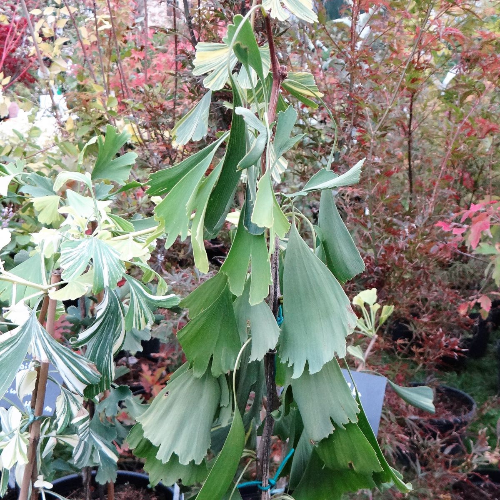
Work out how long the variegated ginkgo leaf at (103,340) is. (Unit: millimeters)
78 millimeters
Work out how long the drooping leaf at (227,172) is. (Unit: millimeters)
92 millimeters
Work out how long the fan-shaped green leaf at (309,319) is. (Unit: millimeters)
92 millimeters
Estimate the camera's range to the variegated ginkgo leaf at (103,340). (Unit: millimeters)
487 millimeters
how far is it the blue plant label at (369,394) to the variegated ginkgo leaf at (103,340)
(Unit: millimeters)
215 millimeters
Before I pick it up, is the variegated ginkgo leaf at (103,340) wider than 57 millimeters? Reply YES or NO.
NO
